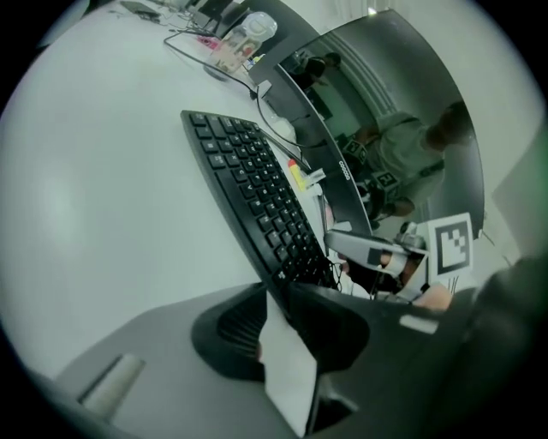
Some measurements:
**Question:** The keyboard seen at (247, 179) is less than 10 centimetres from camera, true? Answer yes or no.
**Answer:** no

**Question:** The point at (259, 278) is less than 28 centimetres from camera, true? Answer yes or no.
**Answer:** yes

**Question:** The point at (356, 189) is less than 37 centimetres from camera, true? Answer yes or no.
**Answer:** yes

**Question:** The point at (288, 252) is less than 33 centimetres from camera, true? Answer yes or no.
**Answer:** yes

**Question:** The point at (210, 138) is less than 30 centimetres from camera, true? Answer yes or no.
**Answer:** yes

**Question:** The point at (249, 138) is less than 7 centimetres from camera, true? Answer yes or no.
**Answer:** no

